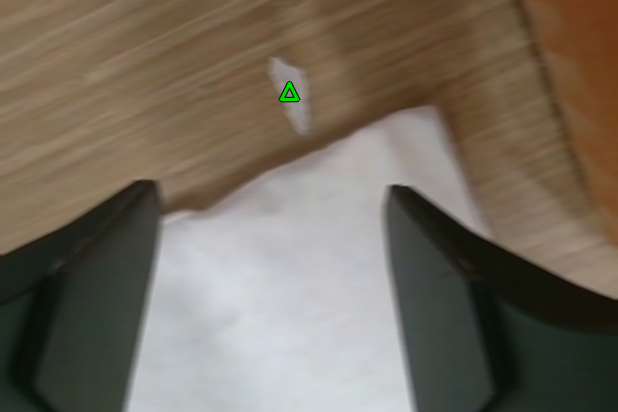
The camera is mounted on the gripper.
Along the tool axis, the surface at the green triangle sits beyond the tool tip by 6.6cm.
